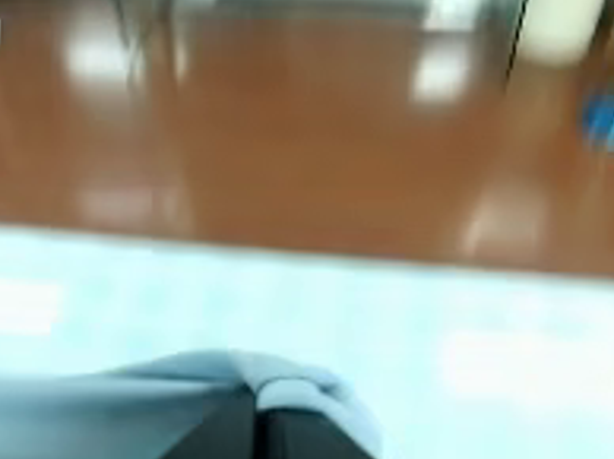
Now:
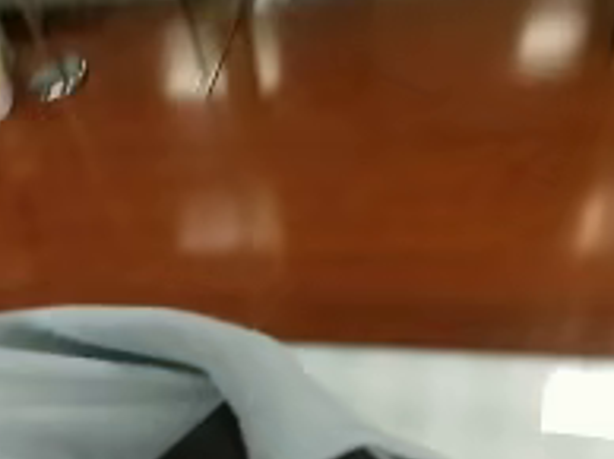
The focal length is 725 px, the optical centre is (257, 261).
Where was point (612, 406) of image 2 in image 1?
[521, 324]
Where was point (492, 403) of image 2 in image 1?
[421, 319]
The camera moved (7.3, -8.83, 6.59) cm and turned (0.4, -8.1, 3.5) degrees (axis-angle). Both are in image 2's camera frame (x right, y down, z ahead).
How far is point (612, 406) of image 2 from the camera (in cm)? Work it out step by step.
Match in image 1: (521, 324)
Lens distortion: small
Without the rotation = (521, 324) rotated by (-0.4, 8.1, -3.5) degrees = (648, 313)
Disparity in y = 313 - 406 = -93 px
Pixels from centre = 313 - 261 = 52 px
Depth = (focal length * move down - pixels from centre * move ahead) / disparity = (725 * (-8.83) - 52 * 6.59) / (-93) = (-6401.75 - 342.68) / (-93) = -6744.43 / (-93) = 72.5 cm
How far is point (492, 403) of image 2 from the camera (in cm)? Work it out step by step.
Match in image 1: (421, 319)
Lens distortion: small
Without the rotation = (421, 319) rotated by (-0.4, 8.1, -3.5) degrees = (537, 313)
Disparity in y = 313 - 403 = -90 px
Pixels from centre = 313 - 261 = 52 px
Depth = (focal length * move down - pixels from centre * move ahead) / disparity = (725 * (-8.83) - 52 * 6.59) / (-90) = (-6401.75 - 342.68) / (-90) = -6744.43 / (-90) = 74.9 cm
